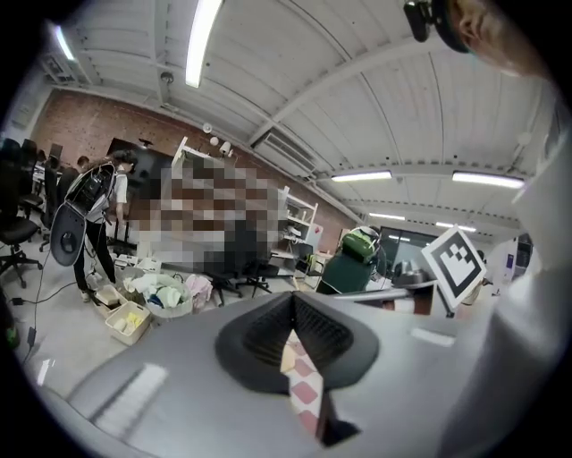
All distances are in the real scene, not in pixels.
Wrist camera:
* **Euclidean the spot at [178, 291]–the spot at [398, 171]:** 3.3 m
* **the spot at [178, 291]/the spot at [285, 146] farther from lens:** the spot at [285, 146]
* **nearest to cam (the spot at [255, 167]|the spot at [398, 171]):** the spot at [398, 171]
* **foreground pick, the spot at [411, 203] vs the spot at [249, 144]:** the spot at [249, 144]
